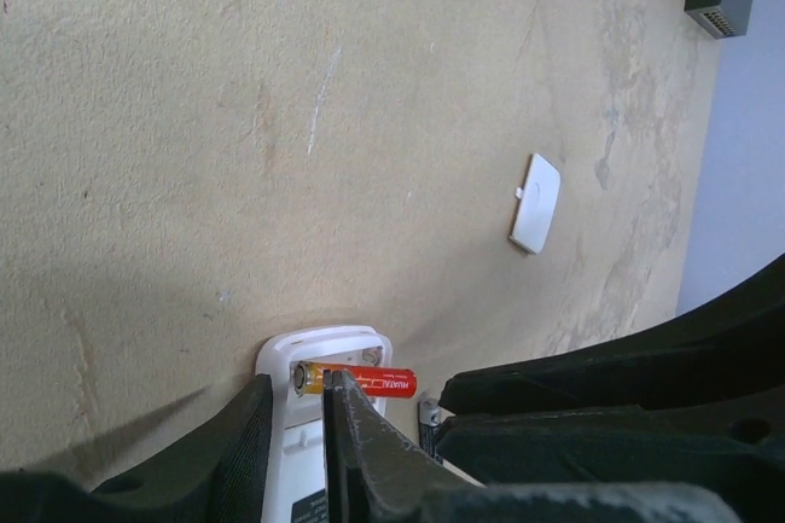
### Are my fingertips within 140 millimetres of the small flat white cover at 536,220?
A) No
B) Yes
A) No

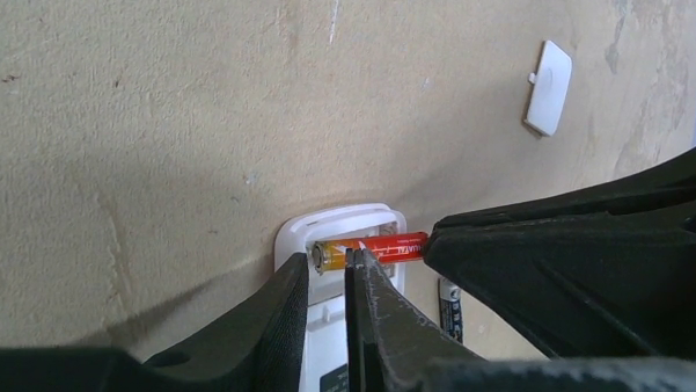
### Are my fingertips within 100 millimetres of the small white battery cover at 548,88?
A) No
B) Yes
A) No

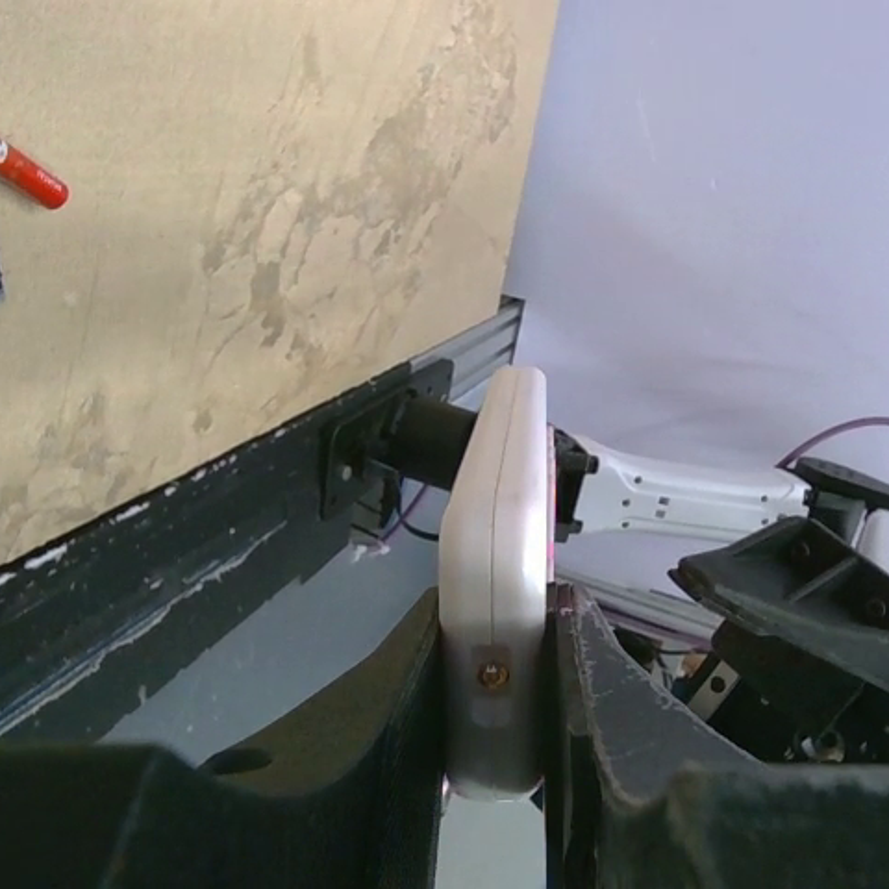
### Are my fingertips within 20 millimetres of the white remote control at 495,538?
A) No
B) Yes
A) No

